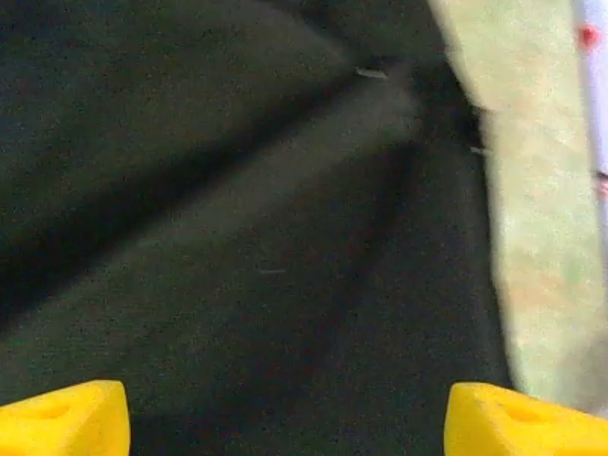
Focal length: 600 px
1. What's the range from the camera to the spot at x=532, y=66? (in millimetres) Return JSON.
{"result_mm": 565}
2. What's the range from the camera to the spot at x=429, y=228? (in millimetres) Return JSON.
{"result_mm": 275}
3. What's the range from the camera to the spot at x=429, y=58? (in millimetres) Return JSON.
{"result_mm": 286}
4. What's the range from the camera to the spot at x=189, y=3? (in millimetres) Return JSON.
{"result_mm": 181}
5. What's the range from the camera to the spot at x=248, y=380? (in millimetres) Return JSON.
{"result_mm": 221}
